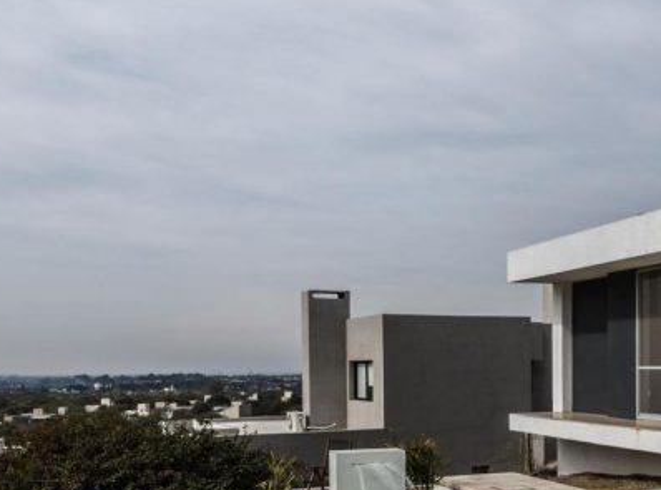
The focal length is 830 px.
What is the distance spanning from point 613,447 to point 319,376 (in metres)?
14.3

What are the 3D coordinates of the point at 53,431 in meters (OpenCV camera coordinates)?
(-3.46, 2.40, 11.09)

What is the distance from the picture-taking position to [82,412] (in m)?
12.0

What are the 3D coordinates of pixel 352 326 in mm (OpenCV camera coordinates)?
(722, 2520, 25633)

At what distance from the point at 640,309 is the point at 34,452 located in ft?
29.4

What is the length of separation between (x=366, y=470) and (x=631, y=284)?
19.6ft

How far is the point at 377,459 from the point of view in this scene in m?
9.74

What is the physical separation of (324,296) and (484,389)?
19.5 ft

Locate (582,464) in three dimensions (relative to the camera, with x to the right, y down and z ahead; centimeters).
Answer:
(437, 382, 1377)

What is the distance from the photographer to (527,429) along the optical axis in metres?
14.4

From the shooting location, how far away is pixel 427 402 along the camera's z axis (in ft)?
77.5

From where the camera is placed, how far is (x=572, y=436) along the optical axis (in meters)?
13.0

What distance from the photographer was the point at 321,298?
2678cm

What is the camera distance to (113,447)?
10684 millimetres

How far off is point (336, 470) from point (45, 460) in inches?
141

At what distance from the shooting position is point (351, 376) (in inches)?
1030

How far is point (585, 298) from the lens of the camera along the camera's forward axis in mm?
14514
